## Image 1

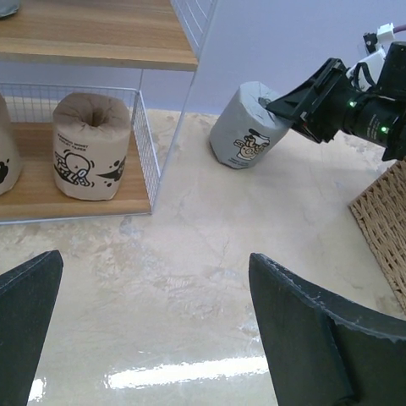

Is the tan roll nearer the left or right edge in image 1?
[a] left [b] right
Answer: [a] left
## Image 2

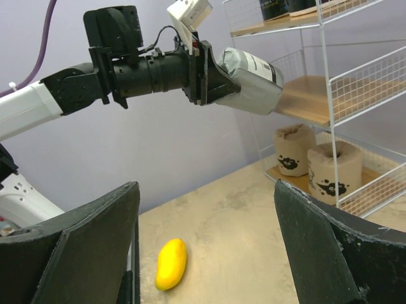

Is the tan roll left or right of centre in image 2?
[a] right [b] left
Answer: [a] right
